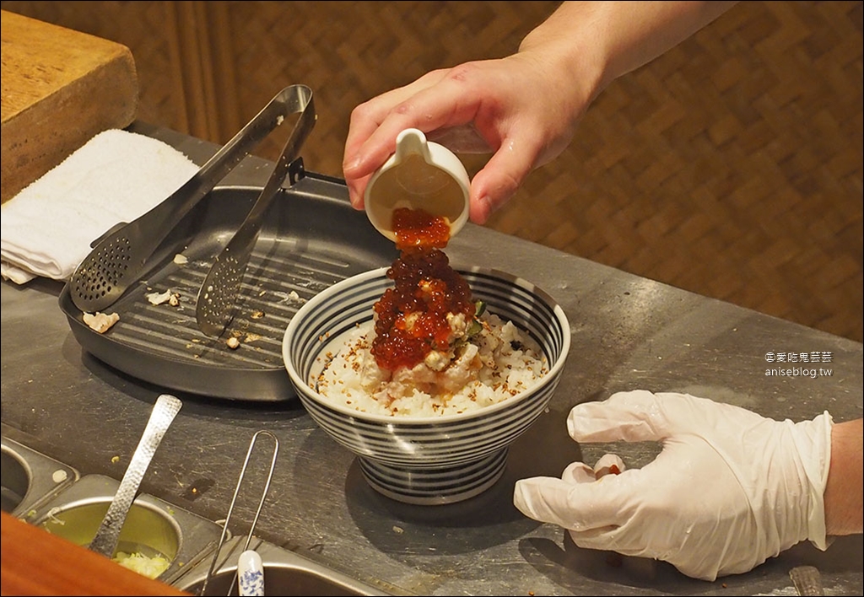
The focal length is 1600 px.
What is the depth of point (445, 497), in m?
0.947
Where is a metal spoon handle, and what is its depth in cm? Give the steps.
Location: (135, 475)
Edge pixels: (99, 553), (171, 395)
Size in the image = √((171 − 99)² + (553 − 395)²) = 174 px
Real size ≈ 10.3 cm
Depth = focal length × real size / size in the image = 1600 × 10.3 / 174 = 94.7 cm
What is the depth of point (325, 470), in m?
0.985
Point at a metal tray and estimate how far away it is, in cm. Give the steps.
Location: (264, 300)
Edge pixels: (114, 367), (360, 212)
Size in the image = √((360 − 114)² + (367 − 212)²) = 291 px
Real size ≈ 20.2 cm
Depth = focal length × real size / size in the image = 1600 × 20.2 / 291 = 111.1 cm
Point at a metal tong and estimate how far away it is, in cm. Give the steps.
Location: (163, 217)
Edge pixels: (84, 311), (313, 110)
Size in the image = √((313 − 84)² + (311 − 110)²) = 305 px
Real size ≈ 20.5 cm
Depth = focal length × real size / size in the image = 1600 × 20.5 / 305 = 107.5 cm
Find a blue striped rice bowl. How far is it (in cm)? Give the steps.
Location: (438, 438)
Edge pixels: (290, 379), (549, 399)
Size in the image = √((549 − 290)² + (399 − 379)²) = 260 px
Real size ≈ 15.3 cm
Depth = focal length × real size / size in the image = 1600 × 15.3 / 260 = 94.2 cm
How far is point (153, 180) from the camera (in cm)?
110.0
